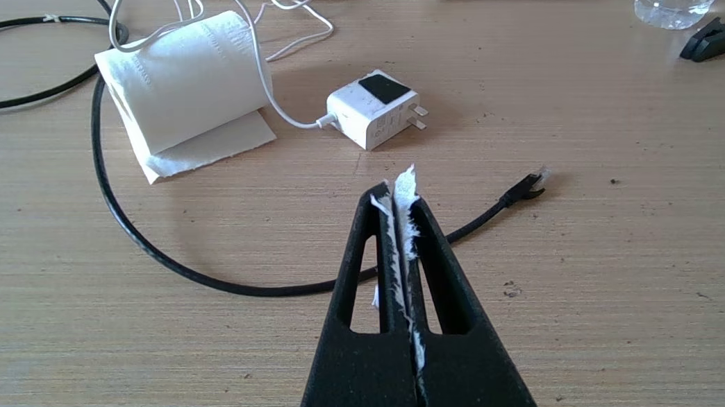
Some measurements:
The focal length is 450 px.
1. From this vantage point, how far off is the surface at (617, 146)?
That's 36.2 centimetres.
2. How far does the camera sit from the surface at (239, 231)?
The camera is 29.8 centimetres from the surface at (239, 231).
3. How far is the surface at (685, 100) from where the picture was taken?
It's roughly 40.2 centimetres from the lens.
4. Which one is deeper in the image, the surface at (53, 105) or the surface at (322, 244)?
Farther: the surface at (53, 105)
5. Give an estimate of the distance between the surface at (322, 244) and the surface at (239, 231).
Roughly 5.7 centimetres in a straight line.
